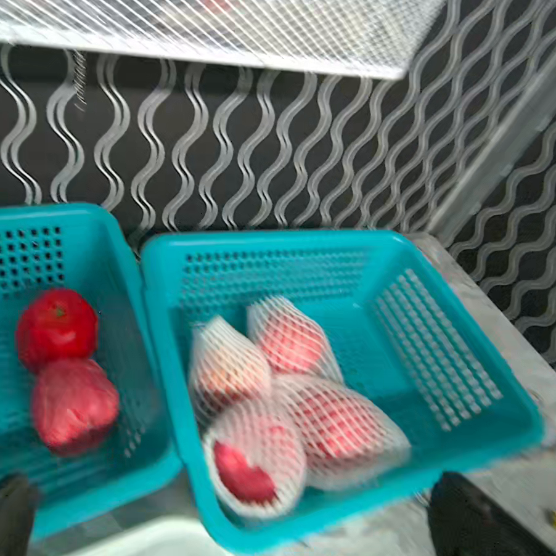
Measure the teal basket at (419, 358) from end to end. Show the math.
True span: about 25.8 cm
Edge pixels: (289, 232), (383, 504)
Span in pixels = sqrt((383 - 289)^2 + (504 - 232)^2) = 288 px
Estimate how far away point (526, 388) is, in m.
0.567
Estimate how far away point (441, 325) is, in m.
0.478
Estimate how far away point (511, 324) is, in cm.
64.5
